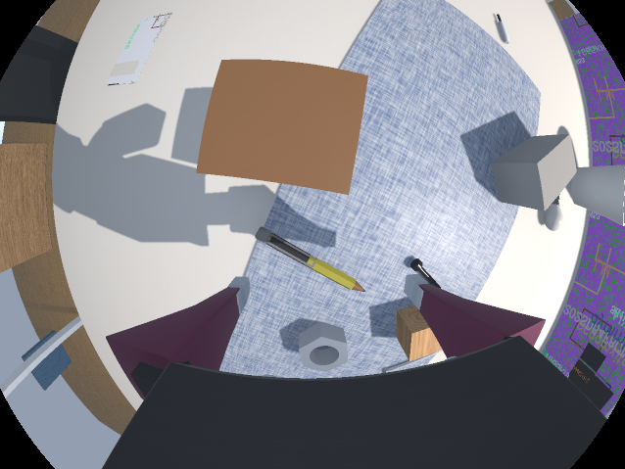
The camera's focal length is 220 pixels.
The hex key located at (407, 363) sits 7.3 inches from the camera.
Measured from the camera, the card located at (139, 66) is 4.4 inches away.
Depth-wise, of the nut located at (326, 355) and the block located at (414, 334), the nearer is the block.
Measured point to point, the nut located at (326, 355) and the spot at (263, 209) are 5.4 inches apart.
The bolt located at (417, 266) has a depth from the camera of 6.0 inches.
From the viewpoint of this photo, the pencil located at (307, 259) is 5.8 inches away.
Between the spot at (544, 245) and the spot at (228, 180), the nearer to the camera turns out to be the spot at (228, 180).
